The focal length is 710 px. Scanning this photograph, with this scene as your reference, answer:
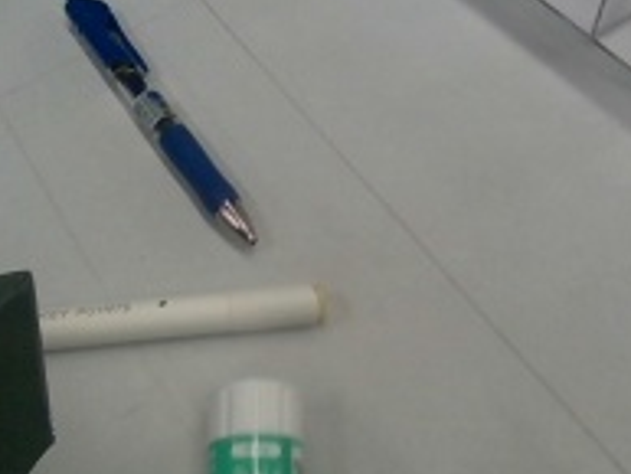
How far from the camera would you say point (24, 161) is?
0.853 ft

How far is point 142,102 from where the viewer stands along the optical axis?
25.5 cm

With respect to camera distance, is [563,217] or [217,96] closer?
[563,217]

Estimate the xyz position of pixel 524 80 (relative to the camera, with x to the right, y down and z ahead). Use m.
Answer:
(0.076, -0.057, 0.260)

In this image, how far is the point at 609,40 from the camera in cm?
26.4

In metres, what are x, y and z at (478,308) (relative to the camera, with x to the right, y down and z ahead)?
(0.050, 0.022, 0.216)

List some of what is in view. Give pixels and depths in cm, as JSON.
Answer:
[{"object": "blue pen", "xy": [158, 116], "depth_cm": 25.1}, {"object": "white pen", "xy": [178, 315], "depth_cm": 21.2}]

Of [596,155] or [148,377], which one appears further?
[596,155]

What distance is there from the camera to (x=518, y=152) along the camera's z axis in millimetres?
244

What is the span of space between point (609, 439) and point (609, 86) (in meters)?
0.129

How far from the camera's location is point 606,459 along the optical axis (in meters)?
0.190

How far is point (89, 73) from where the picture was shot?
11.01 inches

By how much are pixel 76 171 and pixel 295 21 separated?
0.340 feet

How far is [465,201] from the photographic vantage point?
23.6 cm

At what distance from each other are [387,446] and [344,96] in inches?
5.07

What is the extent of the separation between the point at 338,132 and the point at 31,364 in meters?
0.181

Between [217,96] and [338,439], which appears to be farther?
[217,96]

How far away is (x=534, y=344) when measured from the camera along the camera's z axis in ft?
0.684
